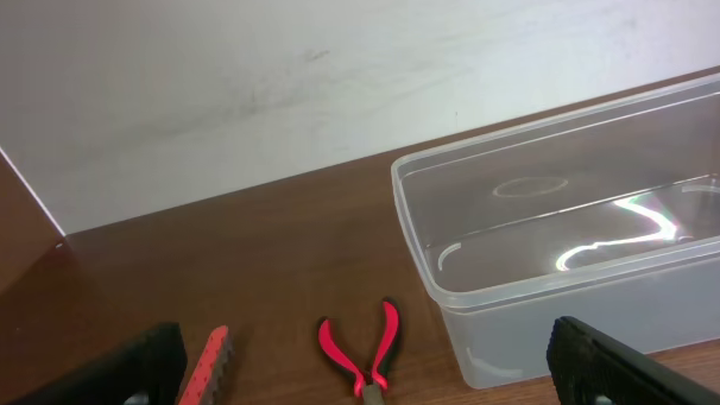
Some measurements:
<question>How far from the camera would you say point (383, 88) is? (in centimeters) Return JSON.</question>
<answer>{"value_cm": 57.9}</answer>
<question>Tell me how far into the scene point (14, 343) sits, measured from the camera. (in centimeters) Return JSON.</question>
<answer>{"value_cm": 44.2}</answer>
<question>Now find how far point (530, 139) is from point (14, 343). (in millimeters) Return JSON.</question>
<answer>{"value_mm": 595}</answer>
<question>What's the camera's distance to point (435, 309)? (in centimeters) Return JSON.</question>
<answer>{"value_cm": 32.0}</answer>
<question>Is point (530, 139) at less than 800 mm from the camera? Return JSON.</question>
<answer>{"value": true}</answer>
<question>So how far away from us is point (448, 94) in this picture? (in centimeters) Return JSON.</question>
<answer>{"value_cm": 58.6}</answer>
